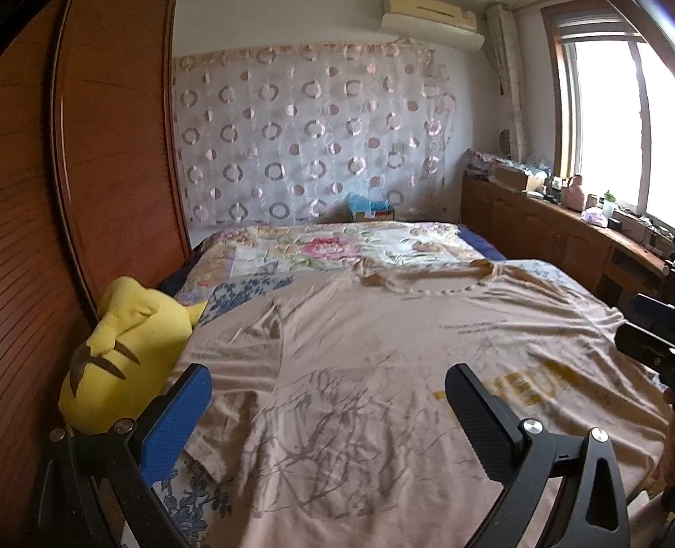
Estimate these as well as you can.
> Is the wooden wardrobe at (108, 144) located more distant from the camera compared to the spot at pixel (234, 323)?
Yes
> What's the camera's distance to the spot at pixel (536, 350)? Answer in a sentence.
Measured from the camera, the spot at pixel (536, 350) is 26 cm away.
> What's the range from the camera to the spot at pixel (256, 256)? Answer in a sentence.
Along the camera's viewing axis, the spot at pixel (256, 256) is 118 cm out.
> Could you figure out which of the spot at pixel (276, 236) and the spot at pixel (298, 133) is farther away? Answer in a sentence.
Between the spot at pixel (276, 236) and the spot at pixel (298, 133), the object deeper in the scene is the spot at pixel (298, 133).
